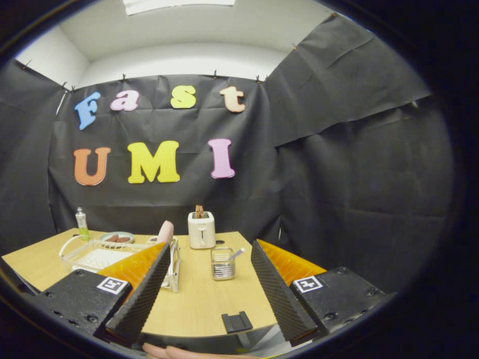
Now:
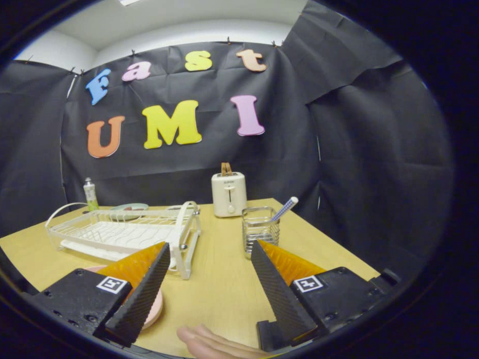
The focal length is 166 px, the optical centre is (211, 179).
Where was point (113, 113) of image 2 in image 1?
[100, 143]
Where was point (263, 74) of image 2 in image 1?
[241, 115]
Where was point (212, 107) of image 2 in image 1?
[191, 148]
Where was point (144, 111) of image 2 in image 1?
[129, 146]
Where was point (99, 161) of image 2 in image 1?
[85, 188]
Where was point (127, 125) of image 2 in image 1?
[113, 157]
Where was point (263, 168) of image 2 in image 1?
[231, 206]
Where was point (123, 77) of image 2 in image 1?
[111, 105]
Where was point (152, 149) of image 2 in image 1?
[135, 184]
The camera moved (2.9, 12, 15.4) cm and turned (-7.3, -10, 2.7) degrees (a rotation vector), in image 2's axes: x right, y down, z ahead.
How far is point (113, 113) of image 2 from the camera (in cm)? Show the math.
In image 1: (100, 143)
Lens distortion: too large to triangulate
Estimated depth ≈ 87.0 cm
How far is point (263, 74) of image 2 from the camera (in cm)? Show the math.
In image 1: (241, 115)
Lens distortion: too large to triangulate
Estimated depth ≈ 83.9 cm
